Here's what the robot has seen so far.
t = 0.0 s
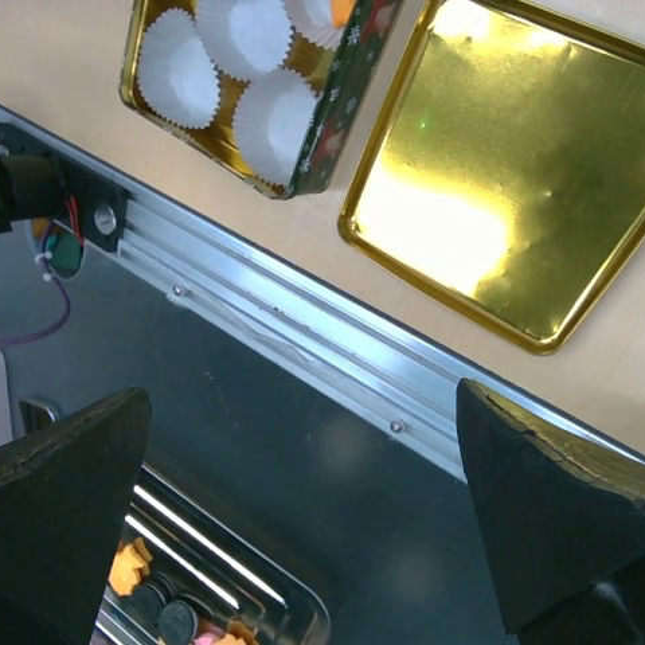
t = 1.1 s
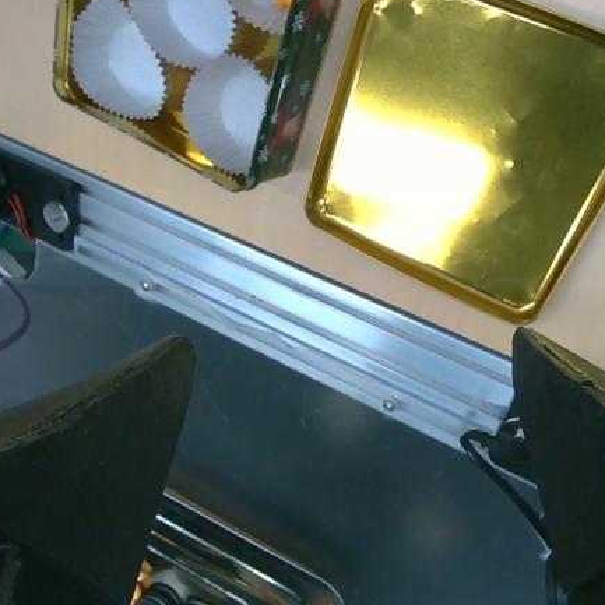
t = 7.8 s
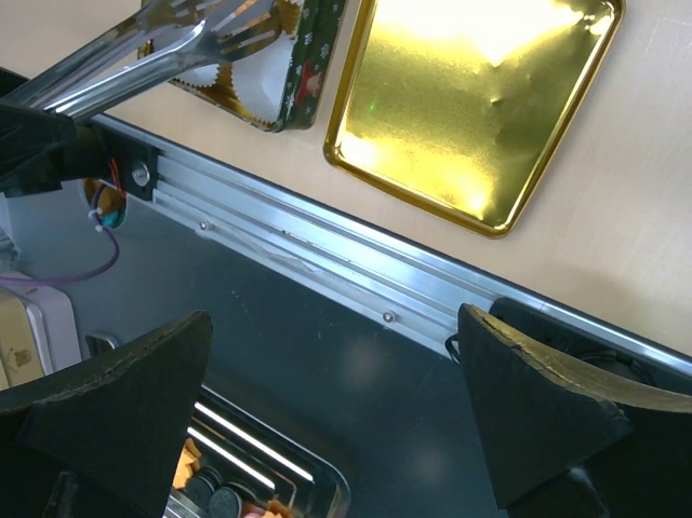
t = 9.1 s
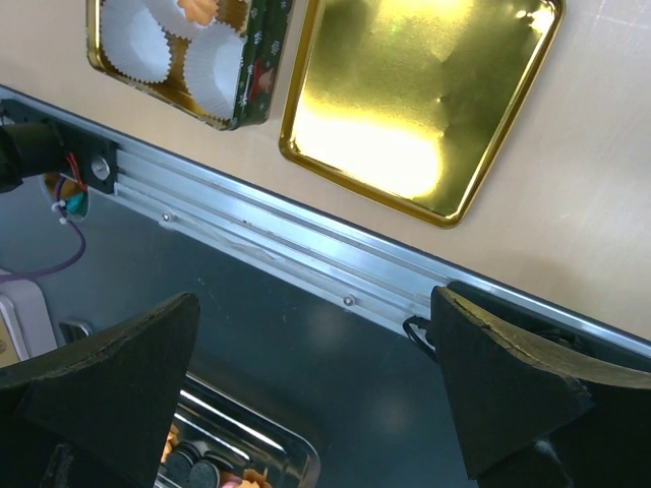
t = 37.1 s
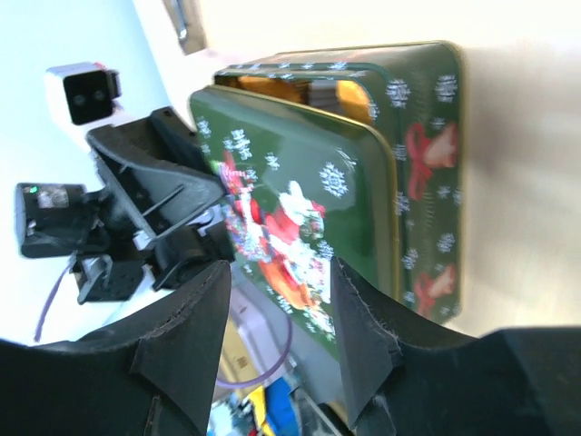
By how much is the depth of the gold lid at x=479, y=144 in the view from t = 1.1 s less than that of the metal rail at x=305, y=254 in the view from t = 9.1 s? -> 7.4 cm
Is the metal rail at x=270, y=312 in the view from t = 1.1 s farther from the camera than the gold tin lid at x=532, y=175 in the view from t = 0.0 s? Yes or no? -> yes
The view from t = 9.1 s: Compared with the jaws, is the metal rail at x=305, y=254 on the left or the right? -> left
